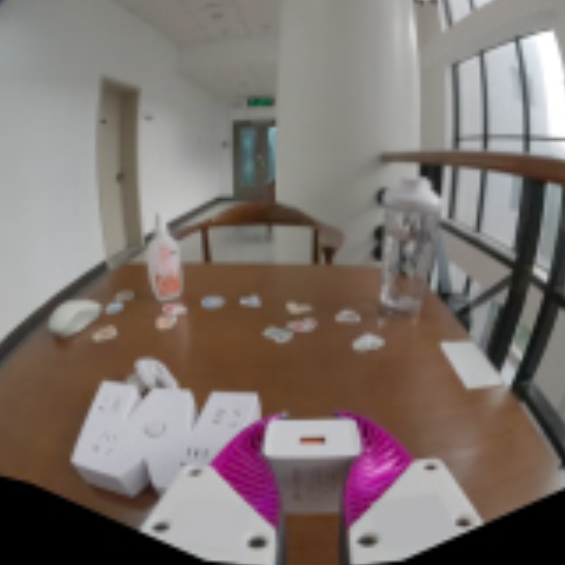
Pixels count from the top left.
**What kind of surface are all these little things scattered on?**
A brown wooden table

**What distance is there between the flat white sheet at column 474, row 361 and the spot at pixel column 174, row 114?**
5.365 metres

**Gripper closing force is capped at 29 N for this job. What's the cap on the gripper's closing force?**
29 N

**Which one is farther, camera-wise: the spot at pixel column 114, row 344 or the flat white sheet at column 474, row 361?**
the spot at pixel column 114, row 344

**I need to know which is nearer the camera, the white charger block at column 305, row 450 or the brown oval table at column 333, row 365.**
the white charger block

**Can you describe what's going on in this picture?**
A gripper with magenta fingers is holding a white block with a small orange slot above a brown table. On the table are white power outlets, a computer mouse, a squeeze bottle, a clear bottle, a white card and a scattering of small sticker-like pieces. Behind it are a wooden chair, a white column and a corridor with doors.

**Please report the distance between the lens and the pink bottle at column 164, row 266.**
0.487 metres

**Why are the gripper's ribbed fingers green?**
They aren't green; the ribbed fingers are magenta.

